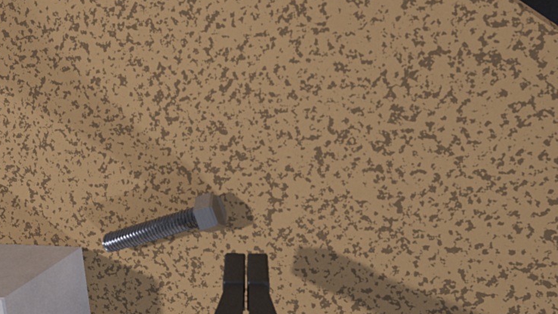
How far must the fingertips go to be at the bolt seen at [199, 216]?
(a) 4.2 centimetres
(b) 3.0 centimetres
(b) 3.0 centimetres
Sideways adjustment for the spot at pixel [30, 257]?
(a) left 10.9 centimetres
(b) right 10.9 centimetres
(a) left 10.9 centimetres
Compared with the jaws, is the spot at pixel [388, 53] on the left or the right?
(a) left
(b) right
(b) right
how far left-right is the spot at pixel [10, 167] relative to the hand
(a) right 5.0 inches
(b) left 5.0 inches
(b) left 5.0 inches
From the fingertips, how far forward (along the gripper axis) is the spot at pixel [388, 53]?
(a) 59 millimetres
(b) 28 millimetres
(b) 28 millimetres
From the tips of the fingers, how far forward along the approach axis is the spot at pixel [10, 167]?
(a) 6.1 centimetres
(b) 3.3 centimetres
(a) 6.1 centimetres
